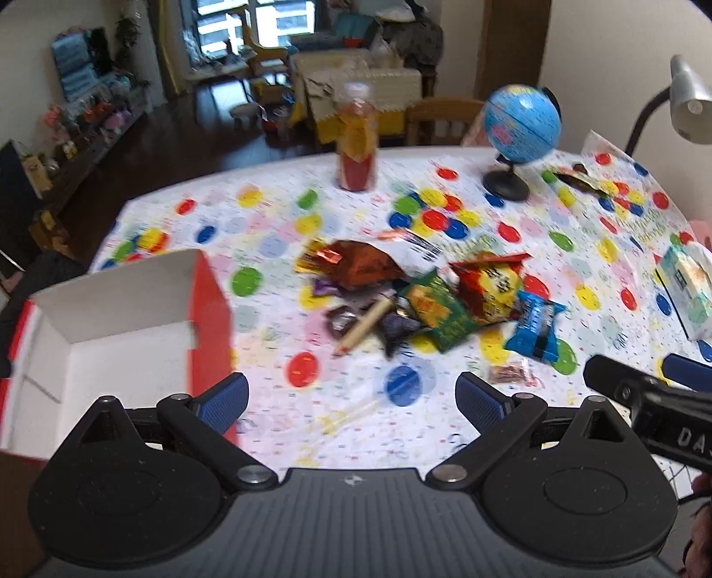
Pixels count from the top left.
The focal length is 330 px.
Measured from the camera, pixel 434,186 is 56.3 centimetres away.
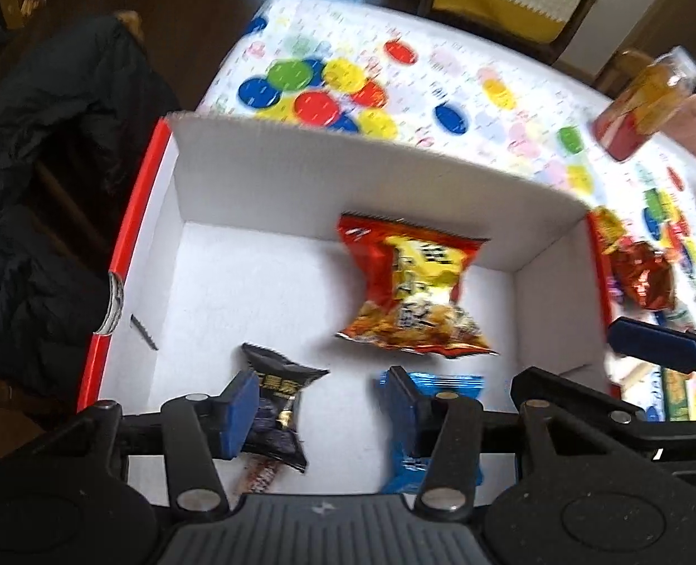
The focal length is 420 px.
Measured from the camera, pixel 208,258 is 28.3 centimetres away.
